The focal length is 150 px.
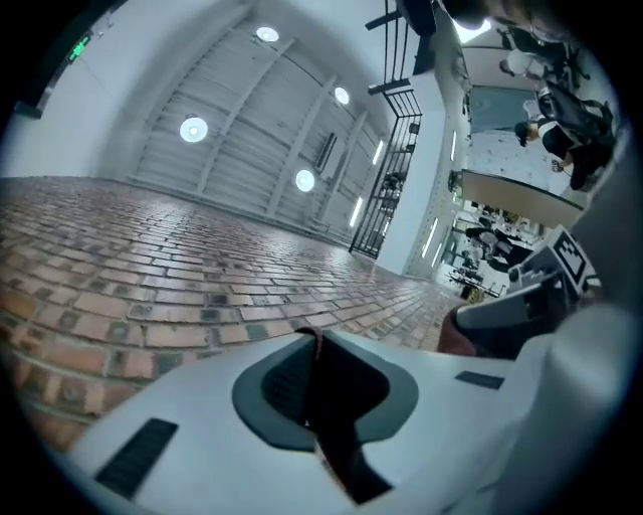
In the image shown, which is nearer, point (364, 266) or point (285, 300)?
point (285, 300)

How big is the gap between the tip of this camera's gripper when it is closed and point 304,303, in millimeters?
422

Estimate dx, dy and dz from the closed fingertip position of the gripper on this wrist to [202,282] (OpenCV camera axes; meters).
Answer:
(-0.351, 0.024, 0.261)

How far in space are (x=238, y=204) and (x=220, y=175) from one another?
83.1cm

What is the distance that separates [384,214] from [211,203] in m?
4.08

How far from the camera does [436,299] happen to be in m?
1.65

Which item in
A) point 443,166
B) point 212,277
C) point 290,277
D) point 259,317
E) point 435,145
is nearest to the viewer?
point 259,317

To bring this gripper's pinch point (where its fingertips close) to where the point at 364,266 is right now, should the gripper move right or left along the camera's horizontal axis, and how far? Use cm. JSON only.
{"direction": "right", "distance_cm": 61.4}

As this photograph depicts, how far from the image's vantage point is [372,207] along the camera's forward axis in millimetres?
3846

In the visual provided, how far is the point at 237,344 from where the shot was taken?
0.798 feet

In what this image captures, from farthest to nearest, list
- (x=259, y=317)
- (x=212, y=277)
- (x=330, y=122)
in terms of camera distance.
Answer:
(x=330, y=122) → (x=212, y=277) → (x=259, y=317)

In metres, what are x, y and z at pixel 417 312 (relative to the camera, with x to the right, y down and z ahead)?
(0.626, 0.370, 0.851)

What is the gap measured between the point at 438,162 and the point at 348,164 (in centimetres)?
304.0

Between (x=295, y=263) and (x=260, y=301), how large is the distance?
559 millimetres

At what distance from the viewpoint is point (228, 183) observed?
3.11 m

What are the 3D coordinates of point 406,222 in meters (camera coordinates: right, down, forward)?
(1.820, -0.693, 2.938)

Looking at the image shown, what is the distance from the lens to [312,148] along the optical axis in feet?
13.35

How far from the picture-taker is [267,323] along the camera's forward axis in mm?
340

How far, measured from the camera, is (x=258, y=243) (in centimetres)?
109.9

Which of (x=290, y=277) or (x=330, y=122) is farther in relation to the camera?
(x=330, y=122)

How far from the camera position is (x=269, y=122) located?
307.7cm

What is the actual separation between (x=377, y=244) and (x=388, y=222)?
61.6cm

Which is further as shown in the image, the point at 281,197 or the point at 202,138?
the point at 281,197

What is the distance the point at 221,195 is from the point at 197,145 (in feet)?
4.25

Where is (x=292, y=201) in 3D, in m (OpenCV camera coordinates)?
(-0.833, -1.606, 4.347)

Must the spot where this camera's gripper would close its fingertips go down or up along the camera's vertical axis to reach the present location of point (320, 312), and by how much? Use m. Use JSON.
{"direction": "down", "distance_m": 0.139}

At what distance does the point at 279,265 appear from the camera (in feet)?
2.67
